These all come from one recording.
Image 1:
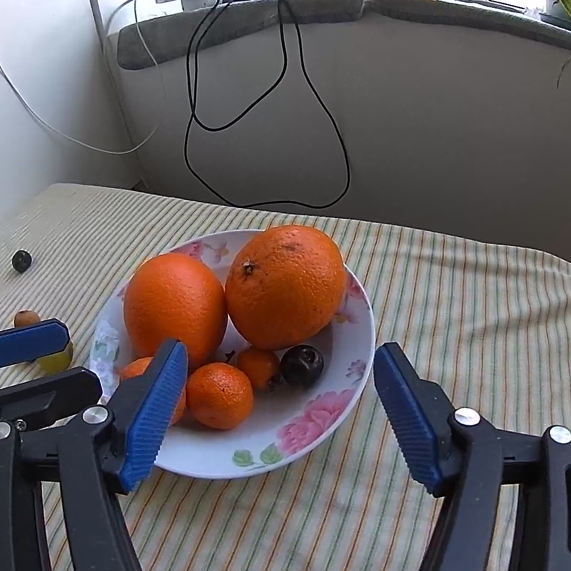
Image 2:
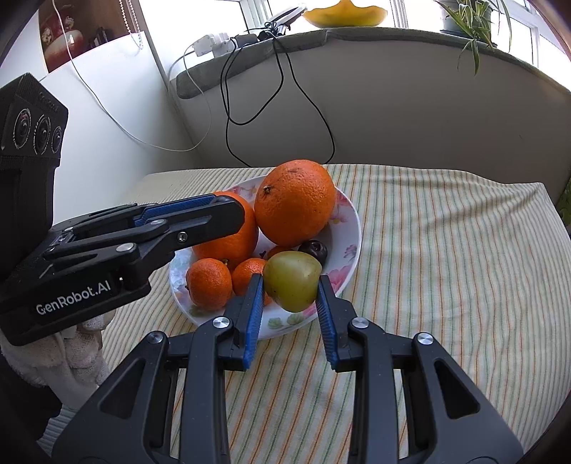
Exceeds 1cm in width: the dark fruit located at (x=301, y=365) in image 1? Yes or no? Yes
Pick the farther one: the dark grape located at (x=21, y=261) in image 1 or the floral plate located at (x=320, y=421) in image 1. The dark grape
